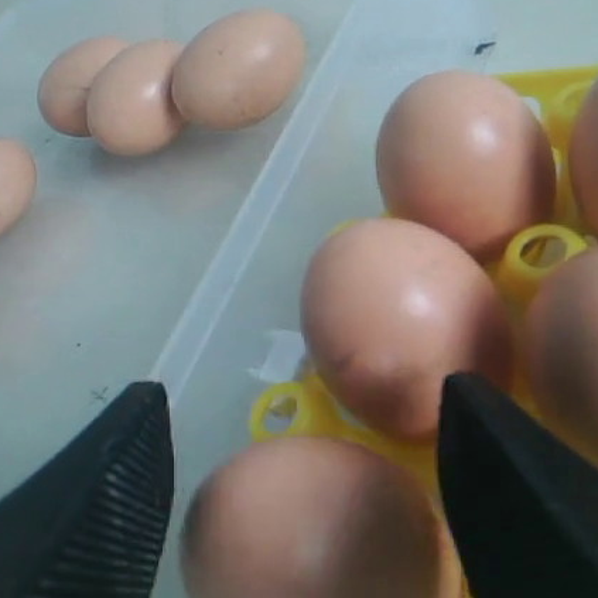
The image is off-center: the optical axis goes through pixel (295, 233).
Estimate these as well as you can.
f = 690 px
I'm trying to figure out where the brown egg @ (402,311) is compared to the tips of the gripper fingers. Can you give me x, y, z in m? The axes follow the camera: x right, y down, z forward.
(0.018, -0.020, 0.006)
